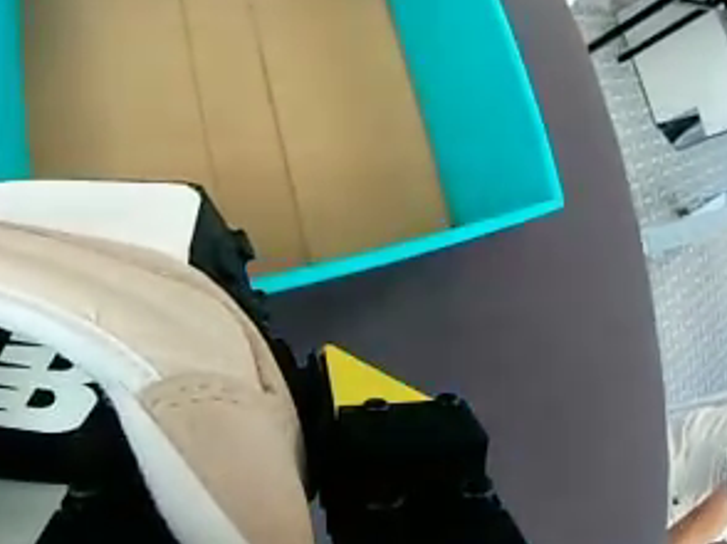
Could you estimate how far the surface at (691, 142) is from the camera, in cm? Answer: 200.0 centimetres.
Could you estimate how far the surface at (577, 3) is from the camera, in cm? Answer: 183.2 centimetres.
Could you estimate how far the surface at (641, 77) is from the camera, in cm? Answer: 195.1 centimetres.
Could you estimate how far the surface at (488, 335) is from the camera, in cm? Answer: 50.1 centimetres.
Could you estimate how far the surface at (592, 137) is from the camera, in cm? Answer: 60.0 centimetres.
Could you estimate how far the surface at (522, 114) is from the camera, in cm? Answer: 37.3 centimetres.
